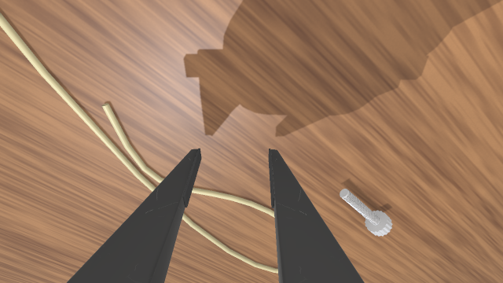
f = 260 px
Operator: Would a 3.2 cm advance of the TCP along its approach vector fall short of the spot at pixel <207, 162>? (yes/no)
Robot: no
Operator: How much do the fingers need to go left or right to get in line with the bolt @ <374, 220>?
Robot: 8 cm right
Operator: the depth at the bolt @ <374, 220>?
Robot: 15 cm
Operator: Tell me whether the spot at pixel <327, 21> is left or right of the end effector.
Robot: right
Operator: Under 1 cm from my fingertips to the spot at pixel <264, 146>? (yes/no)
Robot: no
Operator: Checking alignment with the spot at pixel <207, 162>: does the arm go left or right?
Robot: left
